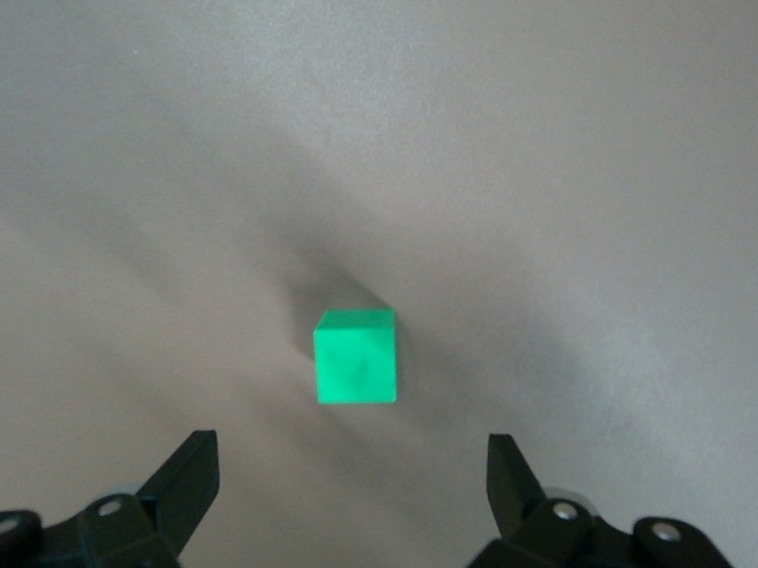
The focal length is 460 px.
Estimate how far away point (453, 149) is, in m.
0.205
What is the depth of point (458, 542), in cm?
24.8
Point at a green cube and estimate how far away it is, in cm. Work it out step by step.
Pixel: (357, 359)
Endpoints: (314, 357), (397, 354)
Size in pixels = sqrt((397 - 314)^2 + (357 - 354)^2) = 83 px
Physical size ≈ 3.3 cm
Distance = focal length * physical size / size in pixels = 460 * 3.3 / 83 = 18.3 cm
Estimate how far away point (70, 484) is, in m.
0.251
